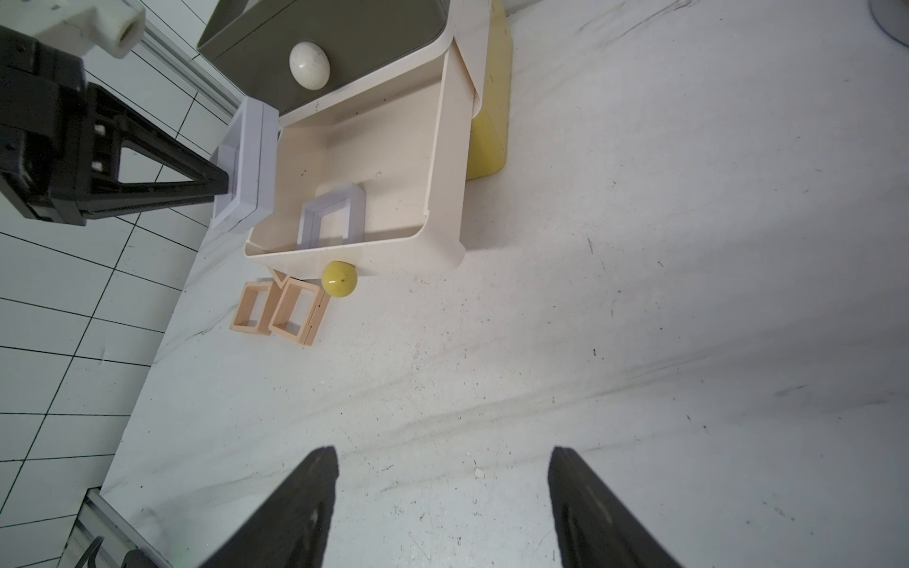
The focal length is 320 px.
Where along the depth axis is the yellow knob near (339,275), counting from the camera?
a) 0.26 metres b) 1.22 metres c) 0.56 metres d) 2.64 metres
a
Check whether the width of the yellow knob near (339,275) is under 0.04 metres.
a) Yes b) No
a
